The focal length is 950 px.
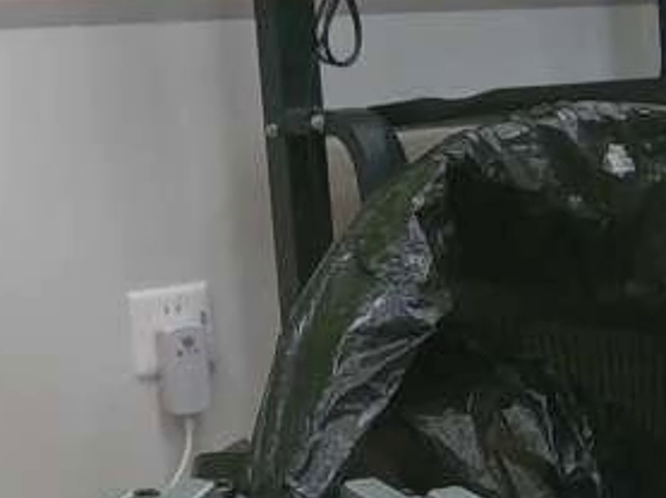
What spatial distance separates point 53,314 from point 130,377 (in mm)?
99

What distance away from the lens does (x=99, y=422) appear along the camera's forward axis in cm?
88.6

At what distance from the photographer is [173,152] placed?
910mm

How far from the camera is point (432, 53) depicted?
1.058m

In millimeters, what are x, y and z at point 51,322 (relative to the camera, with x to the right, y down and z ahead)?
(-263, 68, 856)

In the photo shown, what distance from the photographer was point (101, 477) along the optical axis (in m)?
0.880

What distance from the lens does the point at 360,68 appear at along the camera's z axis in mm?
1013

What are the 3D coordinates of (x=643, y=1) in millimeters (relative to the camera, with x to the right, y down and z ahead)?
(379, -307, 1217)

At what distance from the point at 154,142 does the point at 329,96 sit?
0.661 feet

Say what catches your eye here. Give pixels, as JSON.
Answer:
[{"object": "crinkled black bag", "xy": [499, 288]}]

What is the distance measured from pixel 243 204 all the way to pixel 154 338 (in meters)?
0.163

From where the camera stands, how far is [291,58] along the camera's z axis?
81.0 cm

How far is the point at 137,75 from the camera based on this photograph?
34.90 inches

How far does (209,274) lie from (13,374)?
0.216 metres

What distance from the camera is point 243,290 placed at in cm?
95.6
